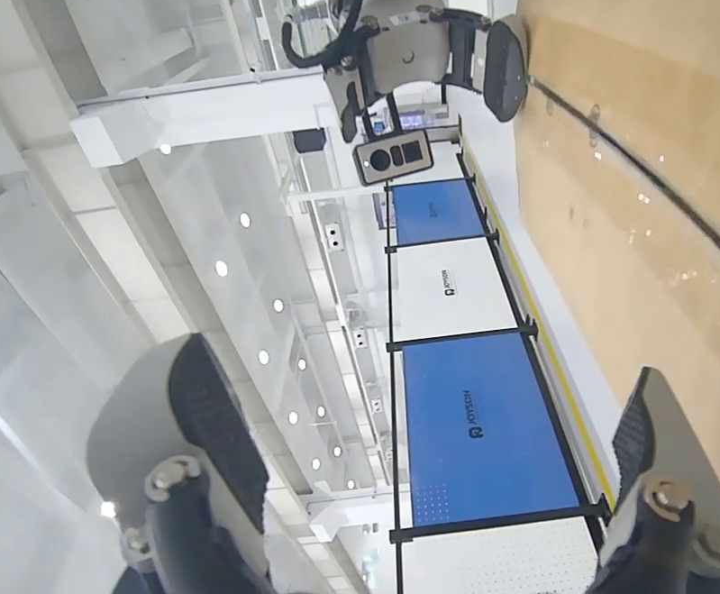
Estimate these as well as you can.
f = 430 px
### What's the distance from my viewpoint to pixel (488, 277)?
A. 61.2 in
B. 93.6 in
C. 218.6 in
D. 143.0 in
D

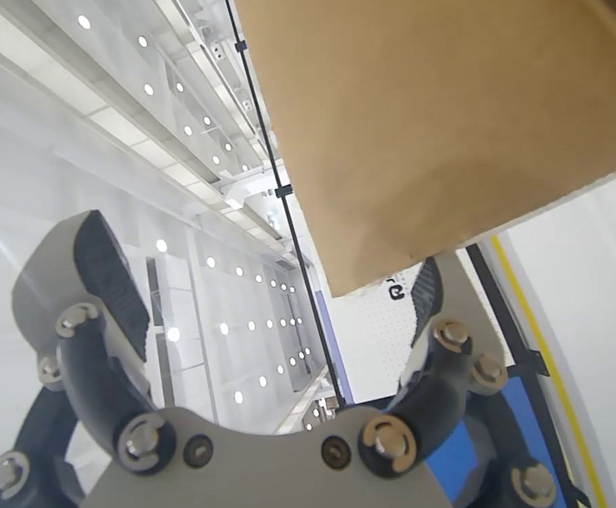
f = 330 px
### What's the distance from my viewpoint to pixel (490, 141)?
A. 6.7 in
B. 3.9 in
B

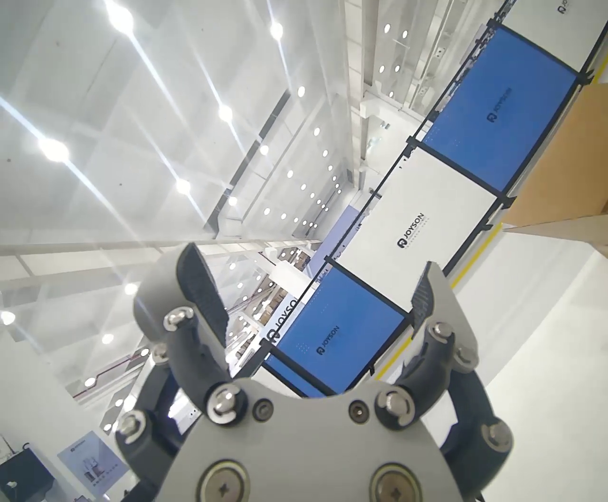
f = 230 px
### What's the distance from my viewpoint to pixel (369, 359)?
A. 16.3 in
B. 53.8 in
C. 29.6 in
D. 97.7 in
D

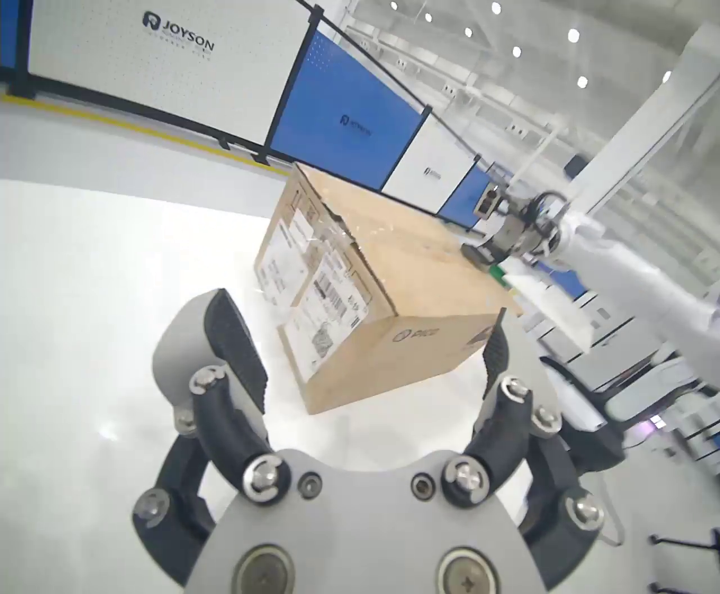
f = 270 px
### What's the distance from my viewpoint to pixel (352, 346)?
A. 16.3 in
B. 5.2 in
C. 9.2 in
C

